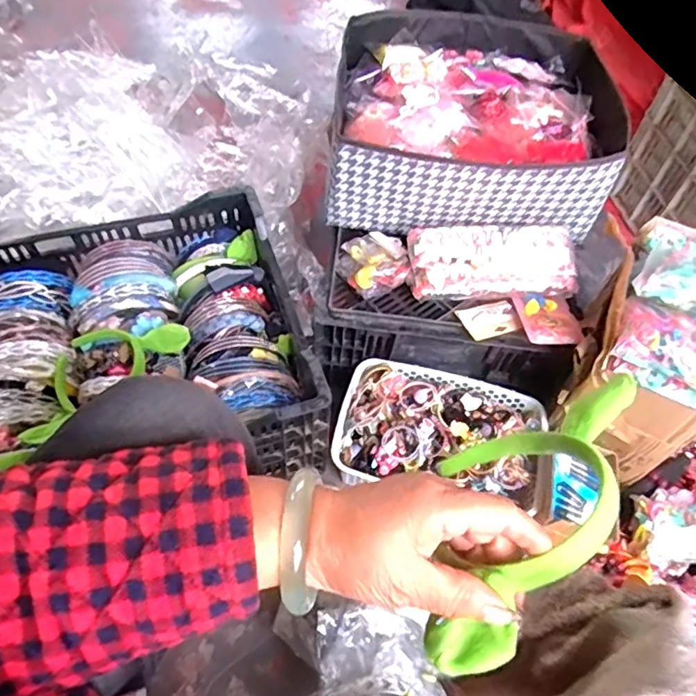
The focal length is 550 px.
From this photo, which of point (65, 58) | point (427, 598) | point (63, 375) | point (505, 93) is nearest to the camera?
point (427, 598)

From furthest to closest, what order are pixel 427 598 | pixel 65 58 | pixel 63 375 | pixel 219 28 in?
pixel 219 28 > pixel 65 58 > pixel 63 375 > pixel 427 598

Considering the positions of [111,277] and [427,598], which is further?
[111,277]

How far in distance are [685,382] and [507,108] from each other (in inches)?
17.63

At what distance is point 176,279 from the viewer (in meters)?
0.831

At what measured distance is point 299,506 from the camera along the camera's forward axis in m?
0.290

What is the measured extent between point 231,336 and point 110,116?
1.341 ft

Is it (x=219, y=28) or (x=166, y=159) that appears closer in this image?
(x=166, y=159)

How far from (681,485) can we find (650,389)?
278 millimetres

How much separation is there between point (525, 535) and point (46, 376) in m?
0.659

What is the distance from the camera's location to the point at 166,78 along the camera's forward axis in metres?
1.139

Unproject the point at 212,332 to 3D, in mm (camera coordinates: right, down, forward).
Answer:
(-189, -21, 767)

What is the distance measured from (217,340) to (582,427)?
535 mm

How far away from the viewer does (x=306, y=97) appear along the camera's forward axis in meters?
1.137

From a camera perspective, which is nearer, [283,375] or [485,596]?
[485,596]

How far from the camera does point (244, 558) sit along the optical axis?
264mm

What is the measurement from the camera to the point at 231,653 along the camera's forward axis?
27.73 inches

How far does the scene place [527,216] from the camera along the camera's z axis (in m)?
0.810

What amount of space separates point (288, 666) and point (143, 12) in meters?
1.779

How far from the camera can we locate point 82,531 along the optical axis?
26.1 cm

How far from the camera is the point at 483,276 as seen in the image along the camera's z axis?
2.488ft

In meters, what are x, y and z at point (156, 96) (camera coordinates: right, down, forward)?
(-0.387, -0.508, 1.115)

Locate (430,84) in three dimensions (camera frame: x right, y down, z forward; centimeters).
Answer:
(12.0, -38.3, 80.5)
